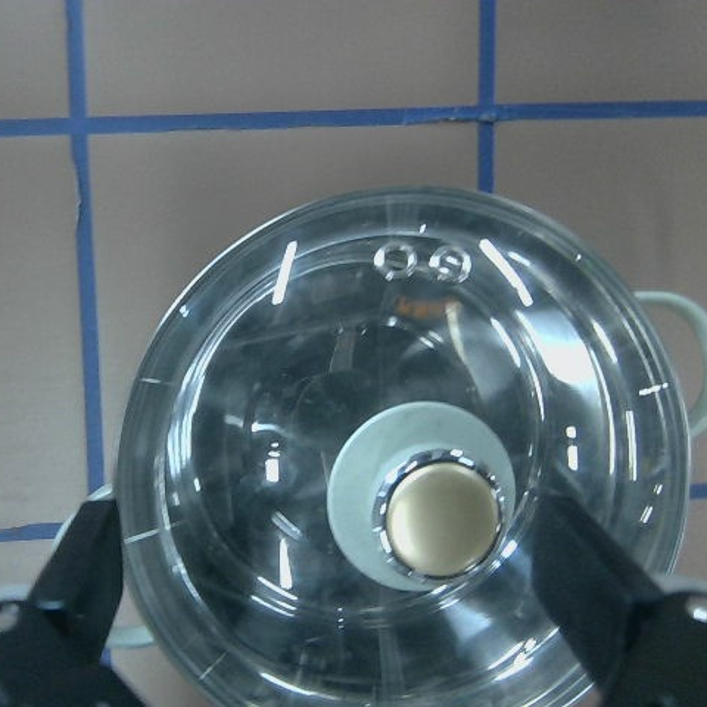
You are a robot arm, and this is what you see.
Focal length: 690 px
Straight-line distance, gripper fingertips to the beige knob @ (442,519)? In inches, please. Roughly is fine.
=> Around 3 inches
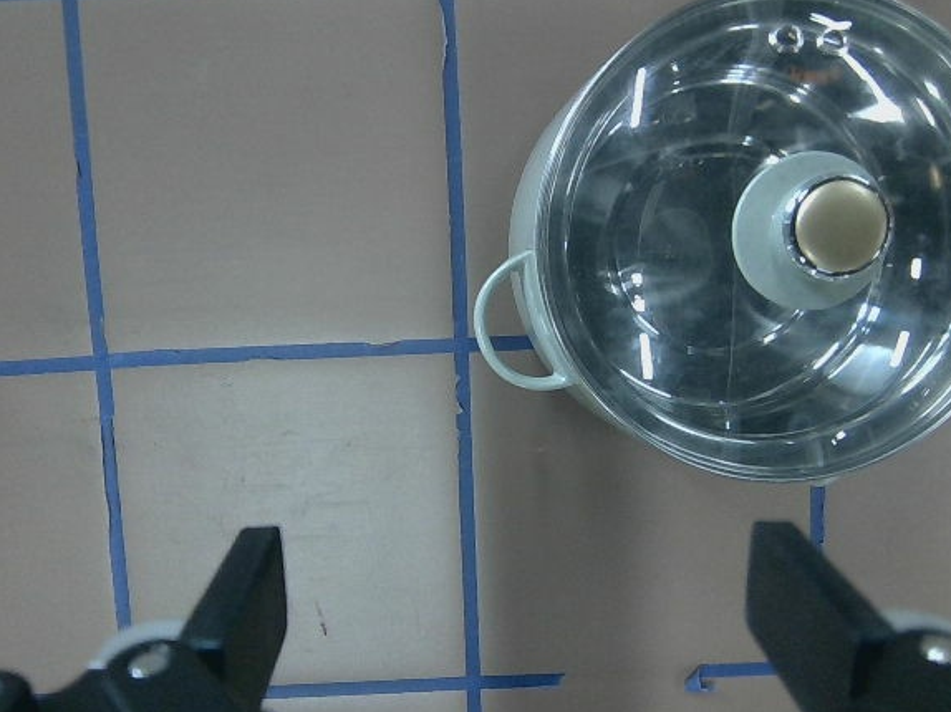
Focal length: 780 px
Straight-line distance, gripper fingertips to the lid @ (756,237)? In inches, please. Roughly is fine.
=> Around 9 inches
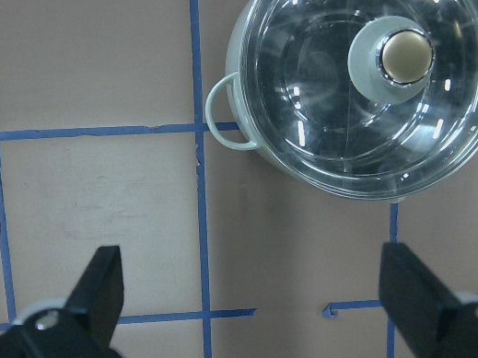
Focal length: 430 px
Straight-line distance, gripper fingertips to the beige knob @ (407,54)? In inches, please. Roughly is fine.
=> Around 9 inches
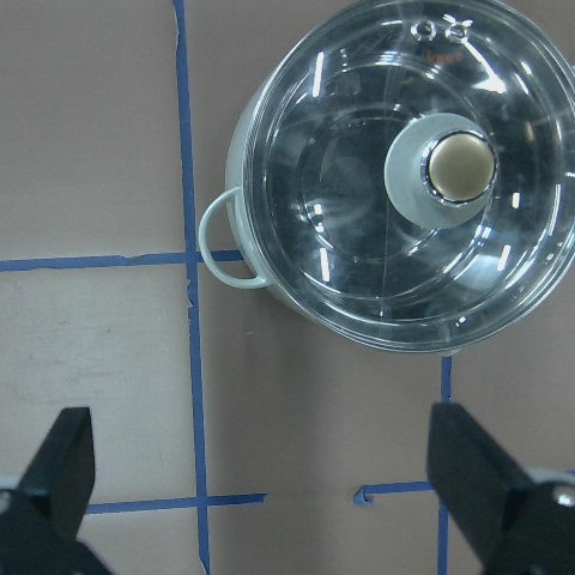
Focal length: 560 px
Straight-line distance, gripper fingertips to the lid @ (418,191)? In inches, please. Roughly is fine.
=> Around 9 inches
